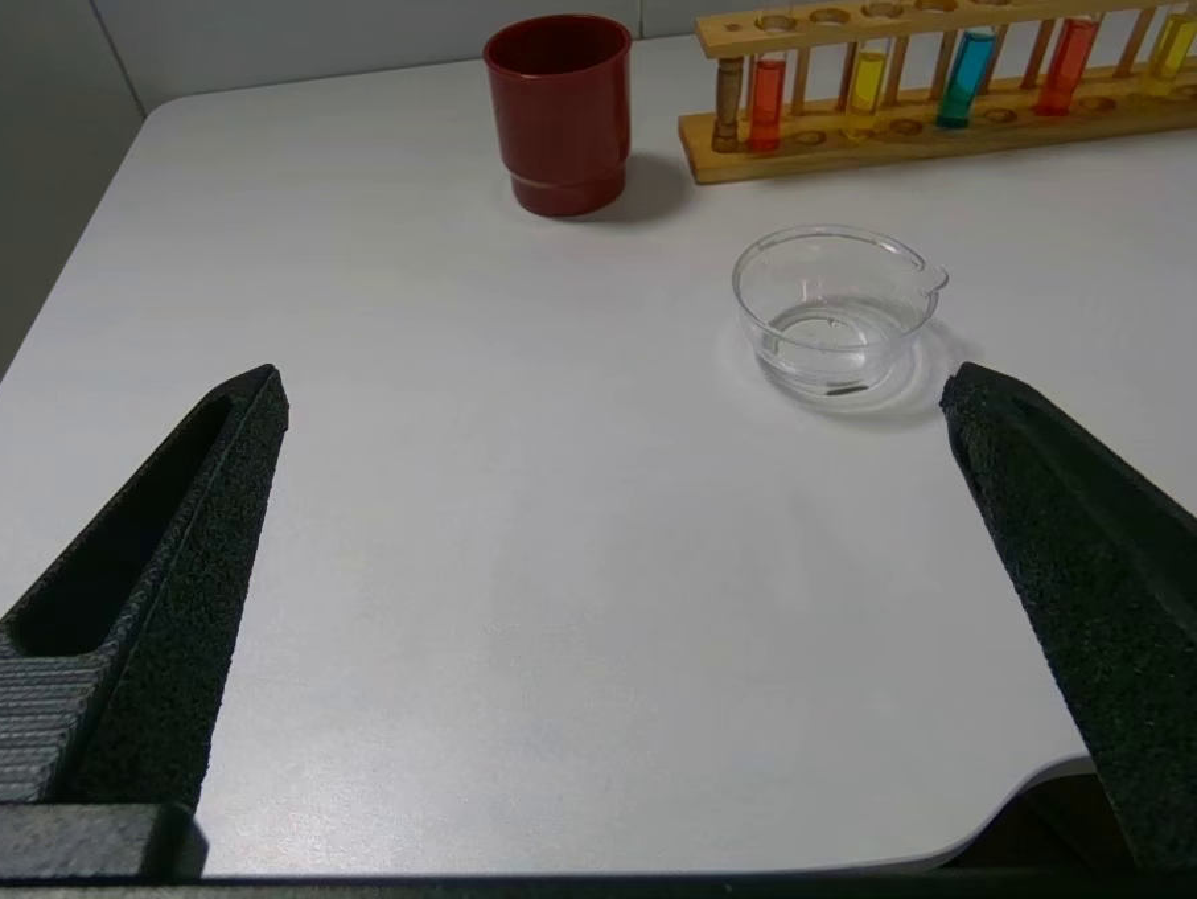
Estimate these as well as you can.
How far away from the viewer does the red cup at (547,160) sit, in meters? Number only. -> 0.474
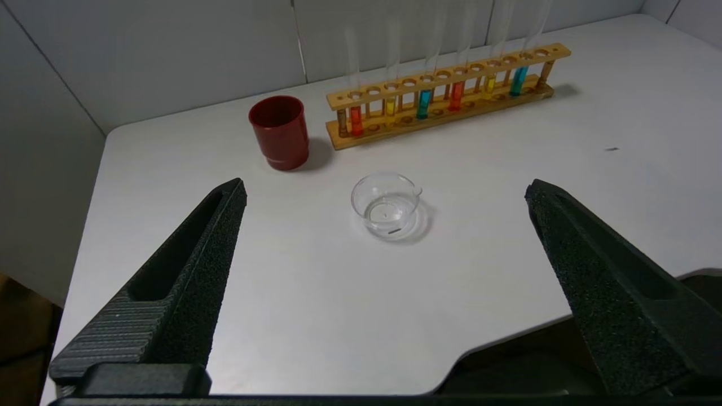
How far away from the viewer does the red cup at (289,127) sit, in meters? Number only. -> 0.509
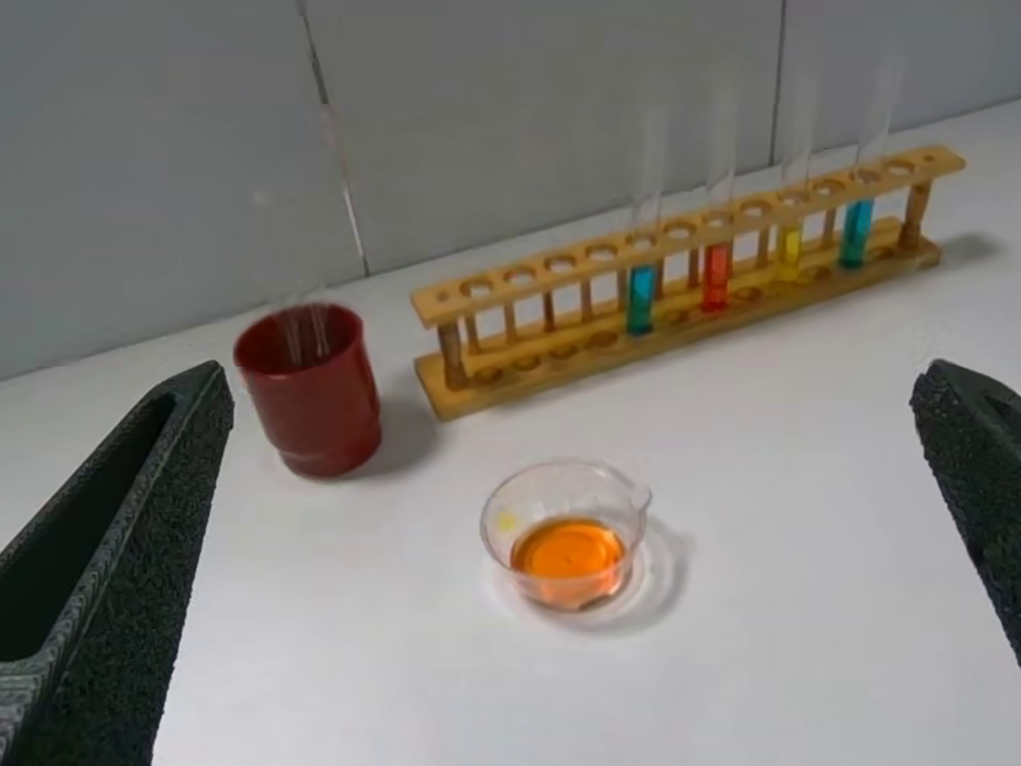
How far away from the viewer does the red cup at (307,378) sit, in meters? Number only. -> 0.522
